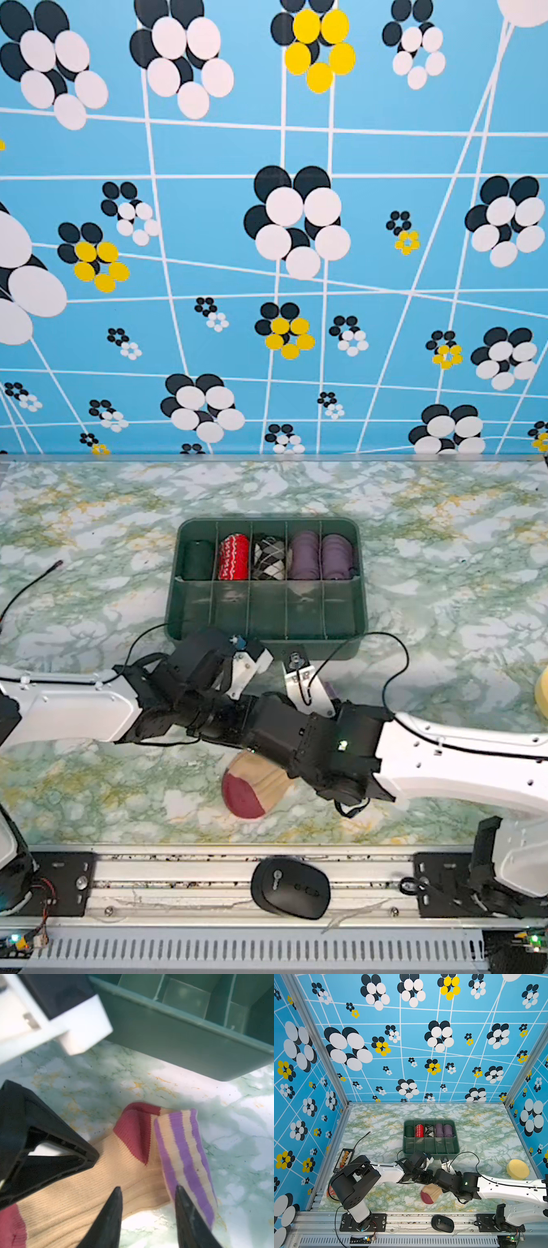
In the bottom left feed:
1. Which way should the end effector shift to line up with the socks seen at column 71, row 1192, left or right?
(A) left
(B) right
A
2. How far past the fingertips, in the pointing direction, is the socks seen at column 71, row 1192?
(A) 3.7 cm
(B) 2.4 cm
A
